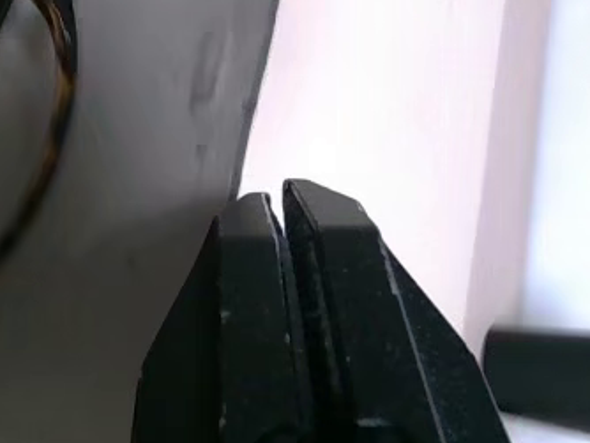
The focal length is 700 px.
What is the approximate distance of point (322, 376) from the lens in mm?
65

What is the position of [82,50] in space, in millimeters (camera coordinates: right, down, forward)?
(-32, -26, 101)

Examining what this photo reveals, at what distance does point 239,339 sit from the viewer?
6.3 centimetres

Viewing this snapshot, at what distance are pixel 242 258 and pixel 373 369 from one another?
1.8 cm

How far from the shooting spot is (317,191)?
85mm

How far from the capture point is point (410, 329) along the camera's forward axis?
67mm

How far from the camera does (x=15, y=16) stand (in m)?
0.096

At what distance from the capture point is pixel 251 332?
0.064 m

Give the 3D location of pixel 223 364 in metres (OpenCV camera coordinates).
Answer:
(-0.006, 0.012, 0.061)

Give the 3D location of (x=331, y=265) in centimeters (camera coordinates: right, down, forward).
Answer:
(0.3, 0.4, 7.0)

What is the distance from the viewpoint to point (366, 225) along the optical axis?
7.6cm

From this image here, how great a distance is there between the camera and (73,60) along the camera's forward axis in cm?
9.9

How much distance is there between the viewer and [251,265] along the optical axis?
72 millimetres
